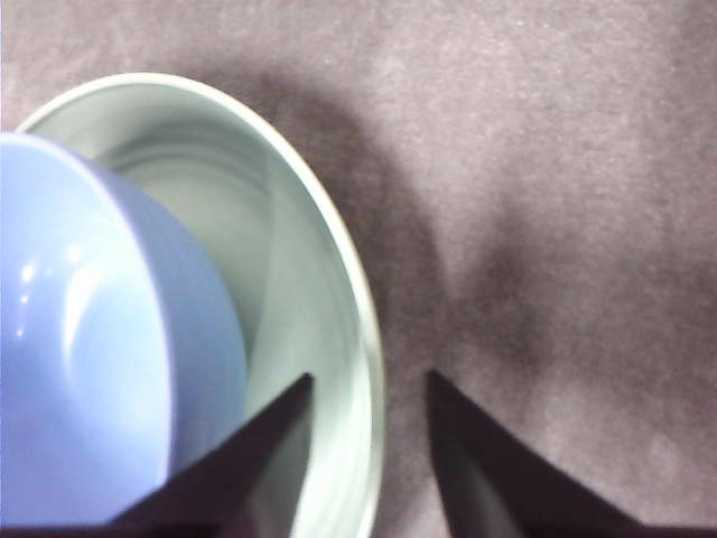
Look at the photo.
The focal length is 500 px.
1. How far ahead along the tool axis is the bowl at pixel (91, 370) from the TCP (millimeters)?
49 millimeters
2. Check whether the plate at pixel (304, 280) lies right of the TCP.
no
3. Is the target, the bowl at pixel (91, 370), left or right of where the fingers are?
left
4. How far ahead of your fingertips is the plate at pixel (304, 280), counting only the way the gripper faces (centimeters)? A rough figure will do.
4 centimeters
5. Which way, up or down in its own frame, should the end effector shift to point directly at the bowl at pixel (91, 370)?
down
